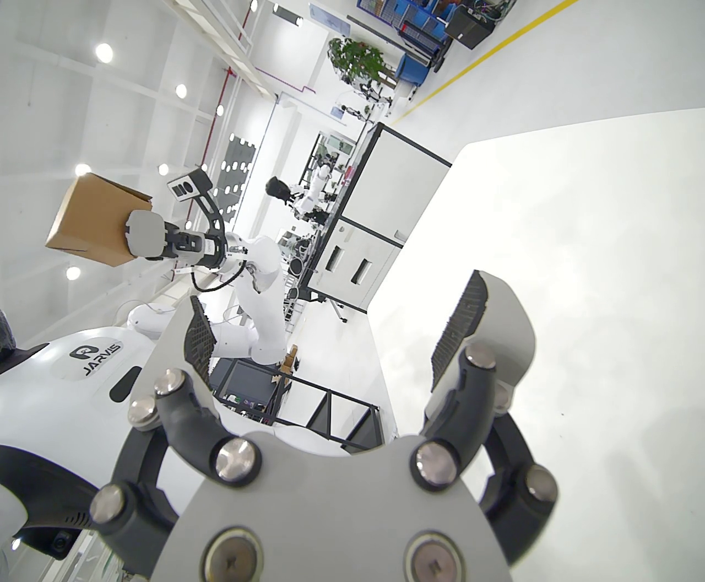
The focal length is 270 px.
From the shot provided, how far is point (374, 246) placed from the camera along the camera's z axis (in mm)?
1122

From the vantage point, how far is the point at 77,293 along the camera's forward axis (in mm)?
3813

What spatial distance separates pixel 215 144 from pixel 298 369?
16.398ft

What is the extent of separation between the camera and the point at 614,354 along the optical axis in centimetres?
23.5

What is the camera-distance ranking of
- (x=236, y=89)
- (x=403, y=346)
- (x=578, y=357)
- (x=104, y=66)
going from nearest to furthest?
(x=578, y=357)
(x=403, y=346)
(x=104, y=66)
(x=236, y=89)

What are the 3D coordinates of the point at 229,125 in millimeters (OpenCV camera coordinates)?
(-2480, -3337, 5647)

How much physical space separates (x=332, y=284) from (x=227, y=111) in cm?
612.2

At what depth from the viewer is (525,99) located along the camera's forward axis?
171.2 centimetres

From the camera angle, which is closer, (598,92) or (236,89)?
(598,92)

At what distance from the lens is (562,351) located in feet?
0.938

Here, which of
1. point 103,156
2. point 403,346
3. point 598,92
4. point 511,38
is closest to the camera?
point 403,346

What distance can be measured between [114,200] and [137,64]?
459.0 centimetres

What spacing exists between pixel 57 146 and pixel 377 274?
397.2 centimetres

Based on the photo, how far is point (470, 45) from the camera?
116.83 inches

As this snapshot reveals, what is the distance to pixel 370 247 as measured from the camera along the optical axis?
3.686ft

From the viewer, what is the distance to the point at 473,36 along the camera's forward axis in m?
2.836

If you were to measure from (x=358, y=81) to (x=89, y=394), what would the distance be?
646.5 centimetres

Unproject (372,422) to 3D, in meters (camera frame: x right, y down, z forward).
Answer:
(0.193, 1.000, 1.825)

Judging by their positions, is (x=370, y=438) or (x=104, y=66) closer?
(x=370, y=438)

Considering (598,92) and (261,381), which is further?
(261,381)

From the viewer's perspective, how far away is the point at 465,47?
3330 millimetres

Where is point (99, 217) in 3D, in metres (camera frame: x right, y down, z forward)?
(-0.287, -0.072, 0.298)

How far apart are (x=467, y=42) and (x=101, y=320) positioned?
22.460 ft
